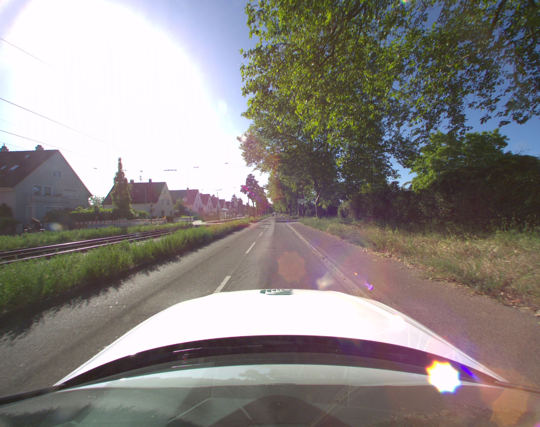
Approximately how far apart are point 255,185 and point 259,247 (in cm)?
4023

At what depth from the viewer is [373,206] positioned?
821 inches

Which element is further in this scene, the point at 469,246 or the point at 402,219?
the point at 402,219

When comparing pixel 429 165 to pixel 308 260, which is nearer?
pixel 308 260

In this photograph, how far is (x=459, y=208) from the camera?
433 inches

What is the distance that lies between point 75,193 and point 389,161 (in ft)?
138

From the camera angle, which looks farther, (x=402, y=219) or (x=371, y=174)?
(x=371, y=174)

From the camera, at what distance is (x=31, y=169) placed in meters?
25.6

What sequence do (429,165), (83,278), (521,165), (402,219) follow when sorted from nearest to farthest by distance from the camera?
(83,278), (521,165), (402,219), (429,165)

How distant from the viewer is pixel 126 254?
5.58 meters

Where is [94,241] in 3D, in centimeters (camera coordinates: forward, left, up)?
(1338, 1191, -193)

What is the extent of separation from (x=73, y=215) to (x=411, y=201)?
3577cm

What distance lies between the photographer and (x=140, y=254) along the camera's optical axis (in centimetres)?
645

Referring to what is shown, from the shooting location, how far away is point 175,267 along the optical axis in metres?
6.04

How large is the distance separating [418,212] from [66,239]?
23.5 meters

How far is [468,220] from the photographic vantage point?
10.6 metres

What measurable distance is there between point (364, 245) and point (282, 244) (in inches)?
143

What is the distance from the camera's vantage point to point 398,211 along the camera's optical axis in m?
16.5

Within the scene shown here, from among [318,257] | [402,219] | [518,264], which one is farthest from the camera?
[402,219]

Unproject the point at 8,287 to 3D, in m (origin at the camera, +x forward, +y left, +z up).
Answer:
(3.18, 4.17, -1.17)

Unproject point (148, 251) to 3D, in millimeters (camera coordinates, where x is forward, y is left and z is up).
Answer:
(6470, 4017, -1253)

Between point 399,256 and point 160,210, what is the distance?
58.5m

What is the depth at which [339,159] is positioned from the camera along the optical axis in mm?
8058
